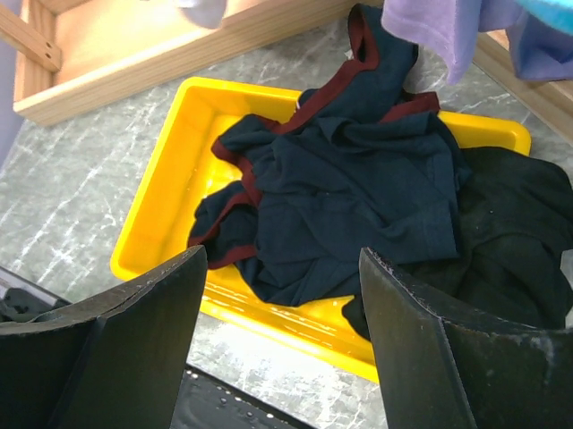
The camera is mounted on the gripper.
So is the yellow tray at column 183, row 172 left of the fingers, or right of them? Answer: Left, no doubt.
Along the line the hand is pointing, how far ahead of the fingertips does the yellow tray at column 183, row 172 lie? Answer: About 9.4 in.
